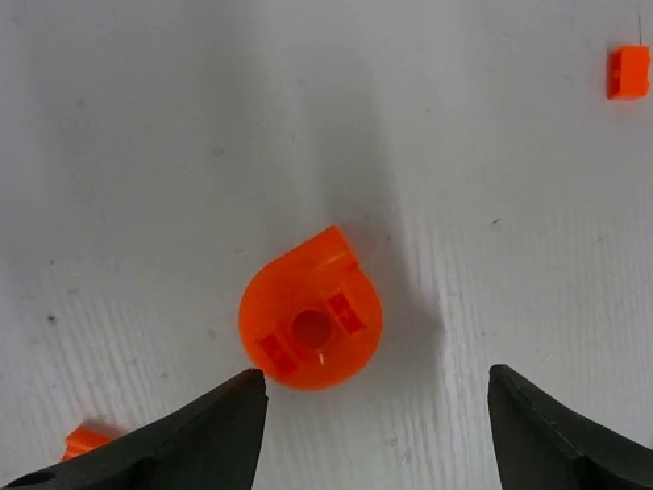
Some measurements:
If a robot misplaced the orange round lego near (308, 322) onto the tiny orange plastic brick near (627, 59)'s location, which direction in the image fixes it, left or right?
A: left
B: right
A: left
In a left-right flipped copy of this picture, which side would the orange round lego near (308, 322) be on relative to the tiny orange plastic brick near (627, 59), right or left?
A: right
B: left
A: right
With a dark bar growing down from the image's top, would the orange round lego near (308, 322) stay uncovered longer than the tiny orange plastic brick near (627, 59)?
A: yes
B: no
A: yes
